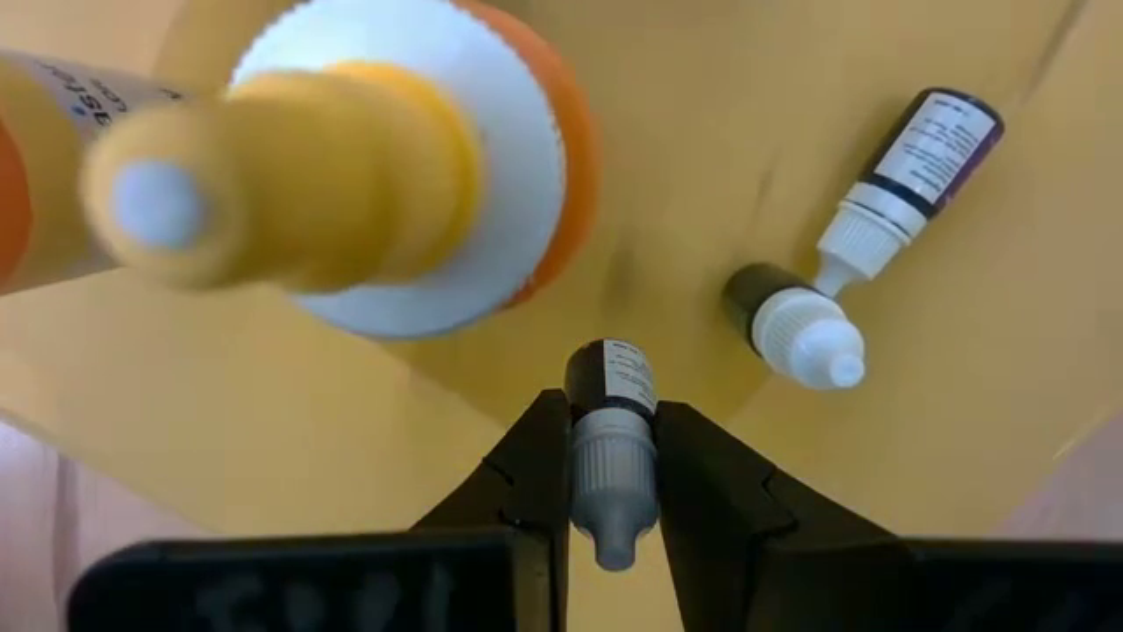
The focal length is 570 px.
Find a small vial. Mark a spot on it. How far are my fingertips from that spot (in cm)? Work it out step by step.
Where the fingertips would meet: pixel (619, 420), depth ≈ 11.0 cm
Small vial: pixel (950, 129), depth ≈ 11.5 cm
Forward = object depth − fingertip depth = 11.5 − 11.0 = 0.5 cm
Right of the fingertips ≈ 6.8 cm
Down from the fingertips ≈ -5.8 cm
Total distance = √(forward² + right² + down²) = √(0.5² + 6.8² + (-5.8)²) = 9.0 cm
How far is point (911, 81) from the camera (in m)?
0.129
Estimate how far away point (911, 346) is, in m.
0.147
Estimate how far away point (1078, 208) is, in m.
0.137
